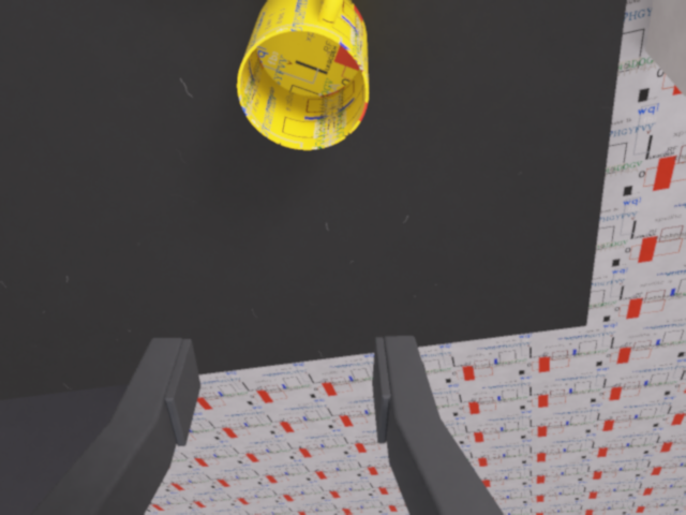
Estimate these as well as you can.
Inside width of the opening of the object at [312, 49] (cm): 8 cm
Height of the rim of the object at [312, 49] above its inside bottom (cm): 7 cm
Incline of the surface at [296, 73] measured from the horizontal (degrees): 0°
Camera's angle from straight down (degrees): 46°
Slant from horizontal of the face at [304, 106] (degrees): 90°
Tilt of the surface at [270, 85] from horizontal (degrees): 89°
